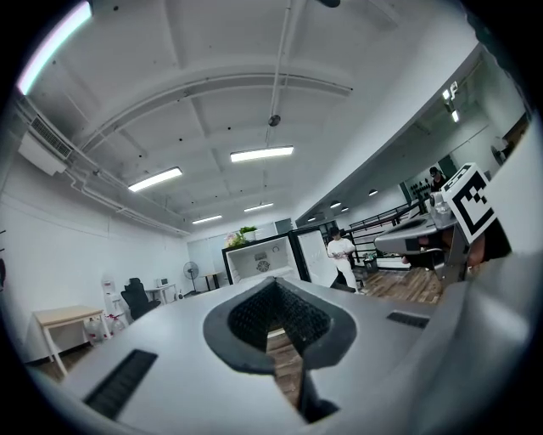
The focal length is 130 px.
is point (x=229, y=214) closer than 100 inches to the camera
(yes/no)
no
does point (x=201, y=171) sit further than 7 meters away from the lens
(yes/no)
no
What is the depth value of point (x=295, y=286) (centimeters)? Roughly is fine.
Approximately 9 centimeters.
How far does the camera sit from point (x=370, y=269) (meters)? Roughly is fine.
The depth is 2.18 meters.
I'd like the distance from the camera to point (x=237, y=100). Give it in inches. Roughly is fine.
About 70 inches from the camera.
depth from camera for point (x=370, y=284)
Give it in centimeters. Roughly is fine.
Around 173 centimeters.
